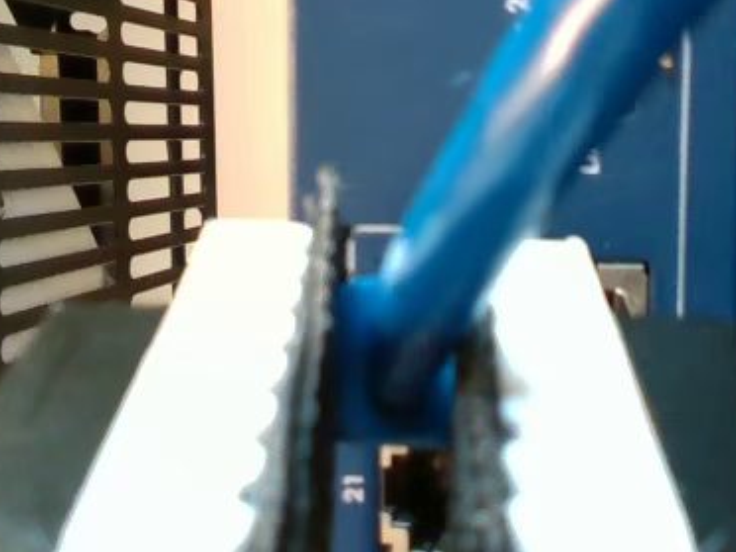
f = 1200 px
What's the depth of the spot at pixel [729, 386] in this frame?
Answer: 84 millimeters
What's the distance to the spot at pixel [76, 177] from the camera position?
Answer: 457 millimeters
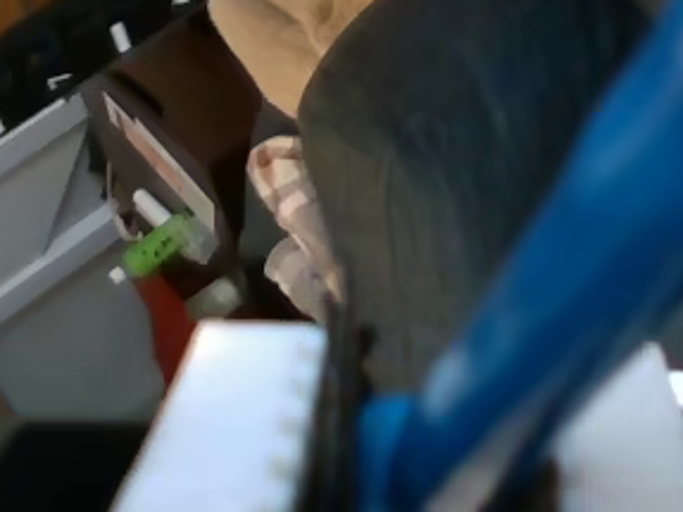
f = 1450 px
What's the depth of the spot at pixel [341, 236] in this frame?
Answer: 1127 millimeters
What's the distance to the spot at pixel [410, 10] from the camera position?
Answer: 1072 millimeters
